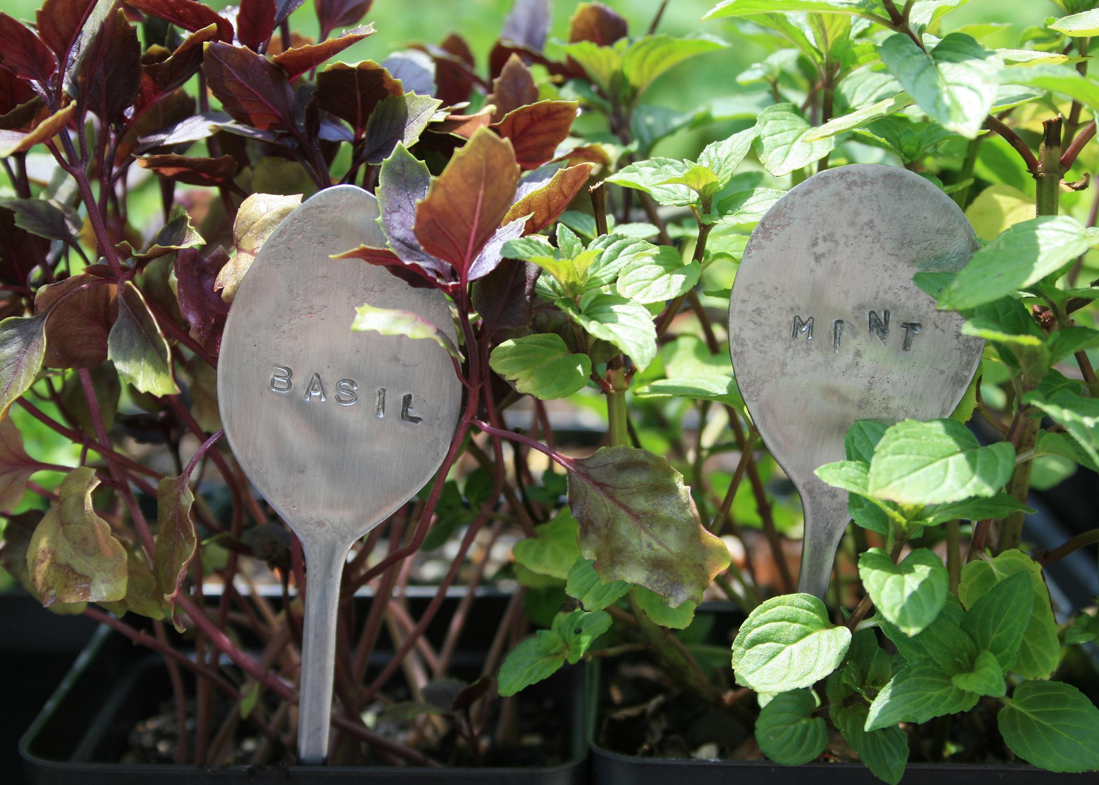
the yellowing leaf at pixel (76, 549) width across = 17 mm
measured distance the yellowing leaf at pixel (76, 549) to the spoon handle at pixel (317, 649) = 47 mm
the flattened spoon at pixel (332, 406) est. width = 42 mm
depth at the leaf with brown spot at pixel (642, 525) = 230 mm
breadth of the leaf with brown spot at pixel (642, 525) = 21 mm
